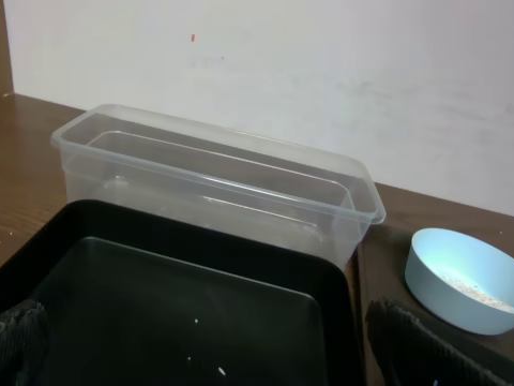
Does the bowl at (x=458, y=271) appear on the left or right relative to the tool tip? Right.
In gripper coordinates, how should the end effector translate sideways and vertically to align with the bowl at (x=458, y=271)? 287 millimeters right / 179 millimeters down.
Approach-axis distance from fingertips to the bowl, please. 242 millimeters.
